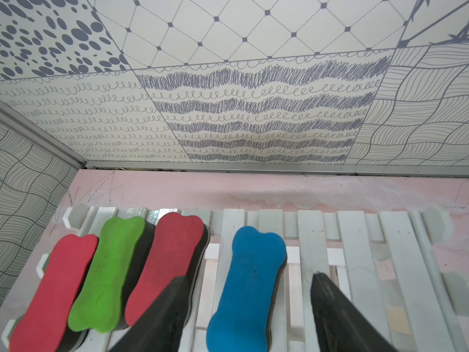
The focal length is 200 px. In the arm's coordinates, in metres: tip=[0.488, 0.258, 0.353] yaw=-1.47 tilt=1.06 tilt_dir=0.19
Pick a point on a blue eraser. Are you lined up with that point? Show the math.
Blue eraser: pixel (239, 324)
Spot straight below the gripper: (255, 291)
Gap right in the image ≈ -0.010 m
Gap up in the image ≈ -0.016 m
Image right, in the arm's axes = (cos(yaw), sin(yaw)) = (cos(-1.47), sin(-1.47)) = (0.101, -0.995)
Image up, in the arm's axes = (-sin(yaw), cos(yaw)) = (0.995, 0.101)
Move = gap right × image right + gap up × image up = -0.010 × (0.101, -0.995) + (-0.016) × (0.995, 0.101) = (-0.017, 0.008) m
New position = tip + move = (0.488, 0.258) + (-0.017, 0.008) = (0.471, 0.266) m
Length of the move = √((-0.017)² + 0.008²) = 0.019 m
Lined up (within 0.02 m)? 0.019 < 0.02, so yes
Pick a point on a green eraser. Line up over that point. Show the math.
Green eraser: pixel (125, 236)
Spot straight below the gripper: (255, 291)
Gap right in the image ≈ -0.098 m
Gap up in the image ≈ 0.033 m
Image right, in the arm's axes = (cos(yaw), sin(yaw)) = (cos(-1.47), sin(-1.47)) = (0.101, -0.995)
Image up, in the arm's axes = (-sin(yaw), cos(yaw)) = (0.995, 0.101)
Move = gap right × image right + gap up × image up = -0.098 × (0.101, -0.995) + 0.033 × (0.995, 0.101) = (0.023, 0.101) m
New position = tip + move = (0.488, 0.258) + (0.023, 0.101) = (0.511, 0.359) m
Length of the move = √(0.023² + 0.101²) = 0.104 m
Lined up before moving (within 0.02 m)? 0.104 ≥ 0.02, so no
